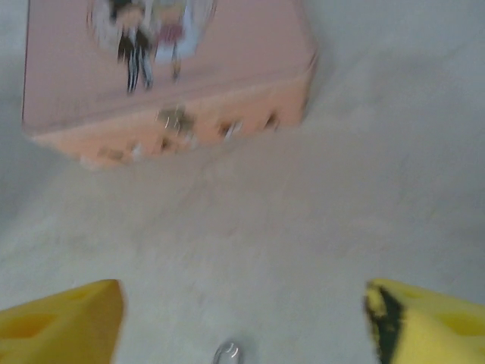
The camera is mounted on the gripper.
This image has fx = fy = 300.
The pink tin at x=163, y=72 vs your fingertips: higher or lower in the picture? higher
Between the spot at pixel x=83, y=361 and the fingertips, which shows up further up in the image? the fingertips
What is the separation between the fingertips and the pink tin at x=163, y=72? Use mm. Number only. 202
